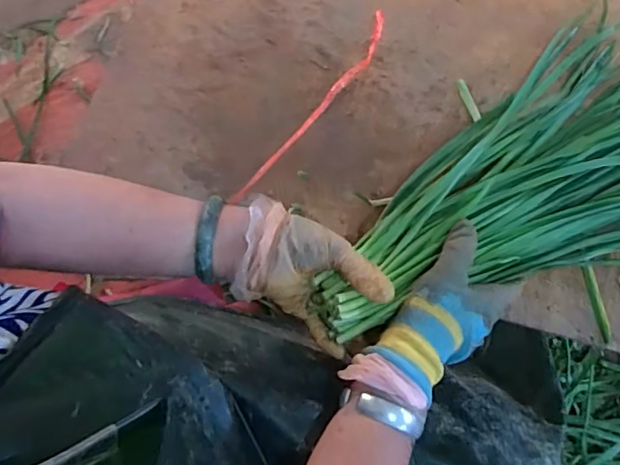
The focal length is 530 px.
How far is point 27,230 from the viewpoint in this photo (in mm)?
375

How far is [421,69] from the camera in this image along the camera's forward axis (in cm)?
54.7

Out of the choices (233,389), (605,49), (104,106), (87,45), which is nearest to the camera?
(233,389)

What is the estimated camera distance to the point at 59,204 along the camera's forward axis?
37.6 centimetres

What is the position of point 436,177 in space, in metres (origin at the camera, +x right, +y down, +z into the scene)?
(0.113, -0.050, 0.460)

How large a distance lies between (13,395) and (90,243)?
5.31 inches

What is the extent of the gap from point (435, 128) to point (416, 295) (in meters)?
0.218

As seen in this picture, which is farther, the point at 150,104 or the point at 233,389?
the point at 150,104

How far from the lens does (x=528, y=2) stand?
549 mm

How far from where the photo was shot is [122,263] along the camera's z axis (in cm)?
39.7

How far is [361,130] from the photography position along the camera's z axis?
0.541m

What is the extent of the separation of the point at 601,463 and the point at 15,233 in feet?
2.463

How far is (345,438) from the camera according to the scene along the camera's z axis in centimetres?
34.2

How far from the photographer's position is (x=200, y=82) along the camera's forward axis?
58.2cm

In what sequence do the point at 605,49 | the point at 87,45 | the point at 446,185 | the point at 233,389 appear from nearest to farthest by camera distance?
the point at 233,389 < the point at 446,185 < the point at 605,49 < the point at 87,45

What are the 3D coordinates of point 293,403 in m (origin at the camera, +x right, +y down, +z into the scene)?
(-0.010, 0.123, 0.395)

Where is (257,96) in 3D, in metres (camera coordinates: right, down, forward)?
(-0.055, -0.147, 0.569)

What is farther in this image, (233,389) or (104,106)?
(104,106)

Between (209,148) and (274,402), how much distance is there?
28.3 cm

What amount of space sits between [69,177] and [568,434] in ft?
2.313

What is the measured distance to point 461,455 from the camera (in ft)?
1.272

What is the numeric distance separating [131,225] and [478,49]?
39.5cm

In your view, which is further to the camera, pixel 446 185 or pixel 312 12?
pixel 312 12
